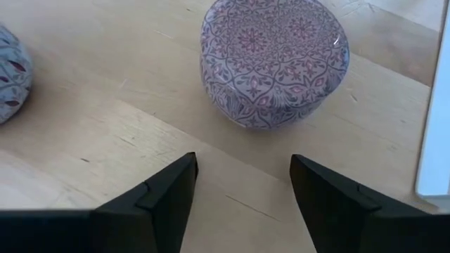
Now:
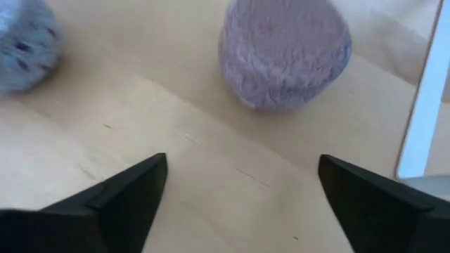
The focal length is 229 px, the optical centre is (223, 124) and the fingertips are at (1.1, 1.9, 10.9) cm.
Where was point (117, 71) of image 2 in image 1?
[94, 95]
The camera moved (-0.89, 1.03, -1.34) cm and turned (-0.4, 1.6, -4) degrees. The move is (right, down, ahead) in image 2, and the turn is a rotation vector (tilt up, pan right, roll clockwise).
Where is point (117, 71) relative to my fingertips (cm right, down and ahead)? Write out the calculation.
In image 1: (94, 95)
Lens distortion: small
With the camera's turn undone = (94, 95) rotated by (0.4, -1.6, 4) degrees = (88, 84)
Shift in x = 88 − 117 = -29 px
Pixels from centre = 88 − 223 = -135 px
Depth = (focal length × move right − pixels from centre × move ahead) ÷ shift = (229 × (-0.89) − (-135) × (-1.34)) ÷ (-29) = (-203.81 − 180.9) ÷ (-29) = -384.71 ÷ (-29) = 13.3 cm
Right of the camera = (x − centre x) × depth ÷ focal length = (117 − 223) × 13.3 ÷ 229 = -6.2 cm
Down from the camera = (y − centre y) × depth ÷ focal length = (71 − 124) × 13.3 ÷ 229 = -3.1 cm
Offset = (right, down, depth) − fingertips = (-6.2, -3.1, 13.3) − (1.1, 1.9, 10.9) = (-7.3, -5.0, 2.4) cm
Between the fingers? no
